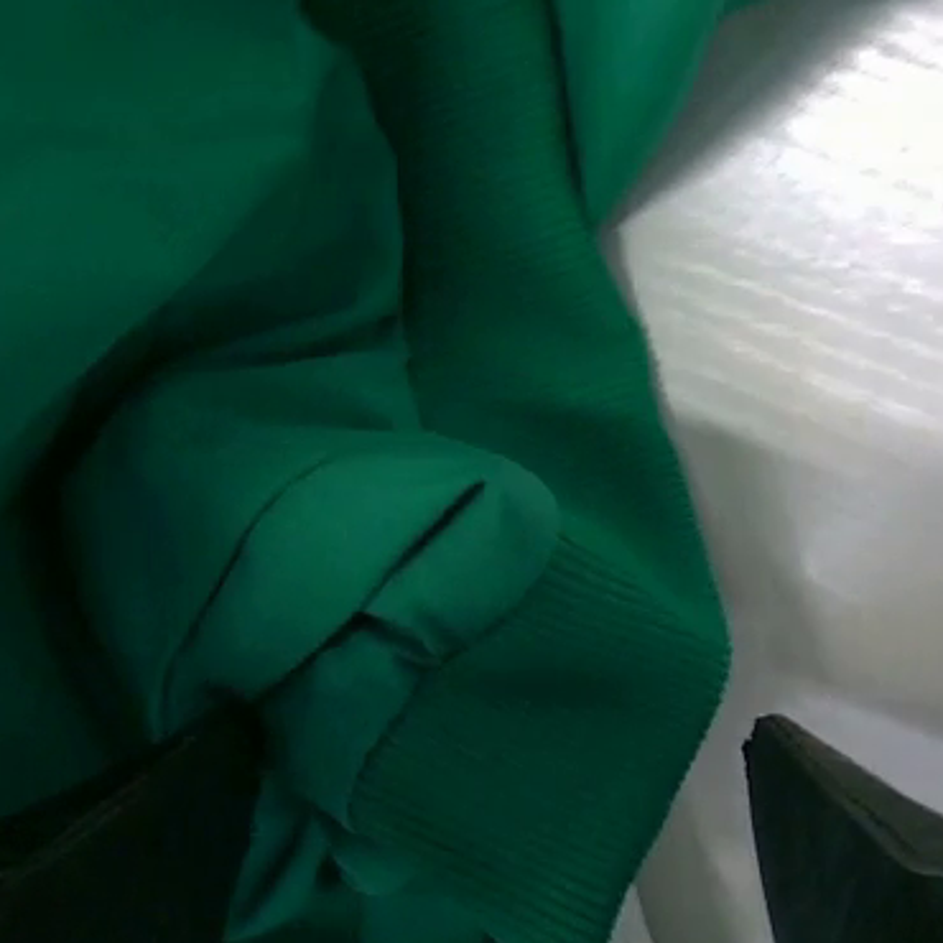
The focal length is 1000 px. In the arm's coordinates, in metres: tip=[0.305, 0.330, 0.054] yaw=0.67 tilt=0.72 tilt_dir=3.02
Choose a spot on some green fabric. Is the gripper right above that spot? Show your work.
Green fabric: at (172, 358)
Going straight down, the gripper lands at: (498, 732)
Offset right in the picture ~ -0.040 m
Offset up in the picture ~ 0.054 m
Picture right, in the arm's axes = (cos(yaw), sin(yaw)) = (cos(0.67), sin(0.67)) = (0.784, 0.621)
Picture up, in the arm's axes = (-sin(yaw), cos(yaw)) = (-0.621, 0.784)
Move = offset right * picture right + offset up * picture up = -0.040 * (0.784, 0.621) + 0.054 * (-0.621, 0.784) = (-0.065, 0.017) m
Target = tip + move = (0.305, 0.330) + (-0.065, 0.017) = (0.240, 0.347) m
Distance to move = sqrt((-0.065)**2 + 0.017**2) = 0.067 m
Lined up (within 0.02 m)? 0.067 >= 0.02, so no
